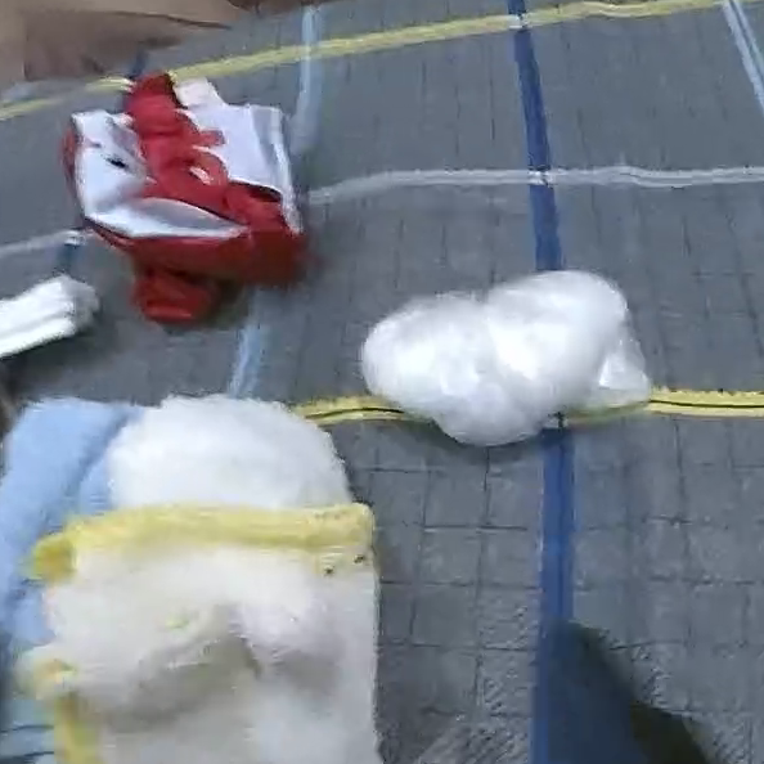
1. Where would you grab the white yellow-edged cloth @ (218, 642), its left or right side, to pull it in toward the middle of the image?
right
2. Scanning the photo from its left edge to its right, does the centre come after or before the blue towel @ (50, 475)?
after
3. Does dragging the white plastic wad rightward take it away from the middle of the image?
yes
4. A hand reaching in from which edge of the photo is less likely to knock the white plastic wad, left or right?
left
